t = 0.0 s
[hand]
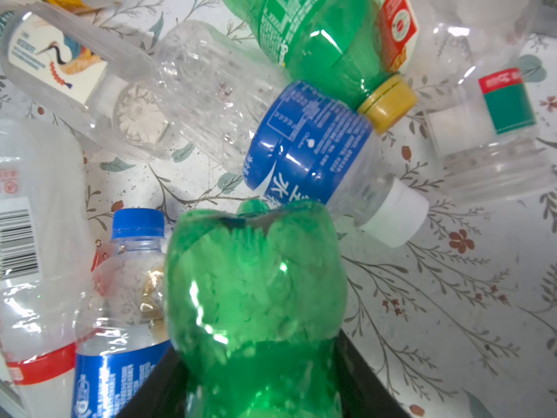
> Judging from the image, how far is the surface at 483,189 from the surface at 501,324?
The real-world distance between the surface at 483,189 and the surface at 501,324 is approximately 8.5 centimetres.
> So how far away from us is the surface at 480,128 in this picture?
As far as I can tell, the surface at 480,128 is 12.0 centimetres from the camera.
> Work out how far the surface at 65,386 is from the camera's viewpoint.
The surface at 65,386 sits 13.3 centimetres from the camera.
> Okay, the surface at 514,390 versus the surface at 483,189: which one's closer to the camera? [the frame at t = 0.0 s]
Between the surface at 514,390 and the surface at 483,189, the lens is nearest to the surface at 483,189.
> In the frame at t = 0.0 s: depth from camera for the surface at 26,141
The depth of the surface at 26,141 is 12.8 centimetres.
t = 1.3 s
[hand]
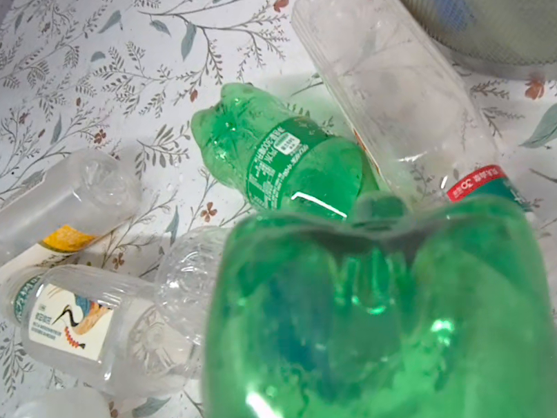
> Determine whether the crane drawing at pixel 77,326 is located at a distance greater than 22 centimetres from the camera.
Yes.
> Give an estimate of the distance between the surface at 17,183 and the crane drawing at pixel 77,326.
The direct distance between the surface at 17,183 and the crane drawing at pixel 77,326 works out to 27.6 centimetres.
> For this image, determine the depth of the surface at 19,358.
The surface at 19,358 sits 42.9 centimetres from the camera.
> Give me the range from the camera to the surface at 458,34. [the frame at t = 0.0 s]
The surface at 458,34 sits 11.4 centimetres from the camera.
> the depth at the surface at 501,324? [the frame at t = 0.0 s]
In camera coordinates, the surface at 501,324 has a depth of 15.1 centimetres.
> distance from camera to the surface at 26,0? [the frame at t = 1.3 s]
The surface at 26,0 sits 66.5 centimetres from the camera.
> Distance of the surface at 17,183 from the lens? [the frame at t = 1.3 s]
As far as I can tell, the surface at 17,183 is 52.5 centimetres from the camera.
